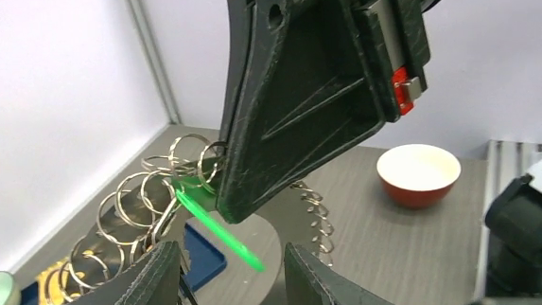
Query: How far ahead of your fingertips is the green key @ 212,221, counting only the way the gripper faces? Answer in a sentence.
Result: In the gripper's forward direction, the gap from the tips to the green key @ 212,221 measures 0.5 in.
